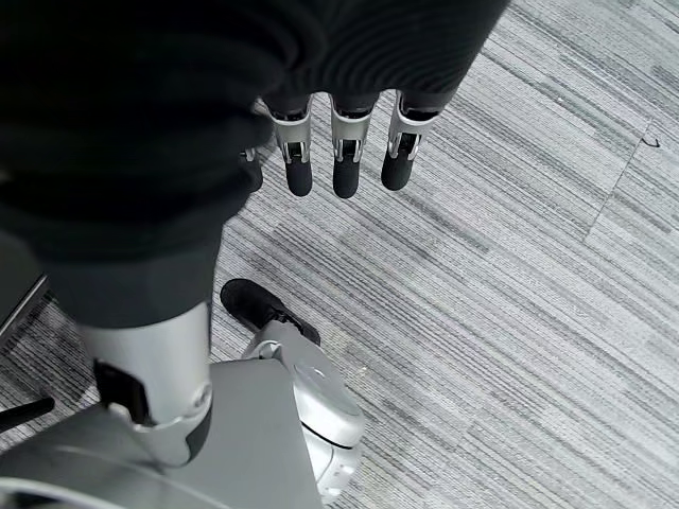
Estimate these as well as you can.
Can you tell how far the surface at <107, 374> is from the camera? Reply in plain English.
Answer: It's 74 mm away.
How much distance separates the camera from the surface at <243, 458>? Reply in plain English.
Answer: Estimated at 145 mm.
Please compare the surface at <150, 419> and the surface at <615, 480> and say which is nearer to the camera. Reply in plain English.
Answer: The surface at <150, 419> is nearer.
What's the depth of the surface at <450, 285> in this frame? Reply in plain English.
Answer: Depth: 543 mm.
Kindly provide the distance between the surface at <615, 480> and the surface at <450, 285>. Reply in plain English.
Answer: Just about 390 mm.
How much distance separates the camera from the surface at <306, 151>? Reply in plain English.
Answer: About 171 mm.
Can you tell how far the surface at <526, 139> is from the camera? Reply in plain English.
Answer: About 585 mm.
